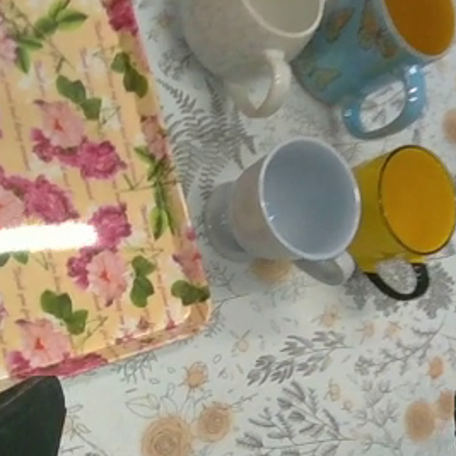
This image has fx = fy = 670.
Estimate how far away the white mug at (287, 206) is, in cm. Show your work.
True span ≈ 8.6 cm
Endpoints: (274, 259), (305, 138)
Span in pixels = √((305 − 274)² + (259 − 138)²) = 125 px
Distance = focal length × true span ÷ span in pixels = 670 × 8.6 ÷ 125 = 46.1 cm
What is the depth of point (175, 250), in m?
0.499
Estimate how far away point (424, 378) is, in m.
0.640
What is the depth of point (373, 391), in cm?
60.3
